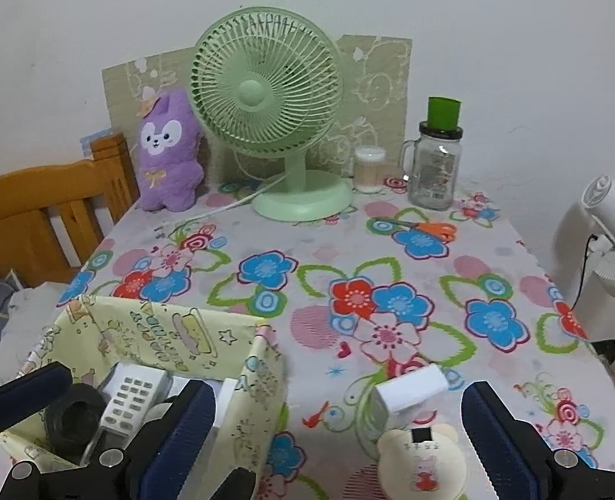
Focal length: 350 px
**Between the spot at pixel x=588, y=418 and the spot at pixel x=351, y=173, which is at greater depth?**
The more distant is the spot at pixel x=351, y=173.

**Find the depth of the spot at pixel x=111, y=293. Roughly is fine.**
About 425 mm from the camera.

**Determine the additional camera distance of the spot at pixel x=81, y=195 over the spot at pixel x=506, y=370. Roughly is fine.**
by 370 mm

**The spot at pixel x=137, y=240 is how far from the camera? Roughly is fine.**
The camera is 534 mm from the spot at pixel x=137, y=240.

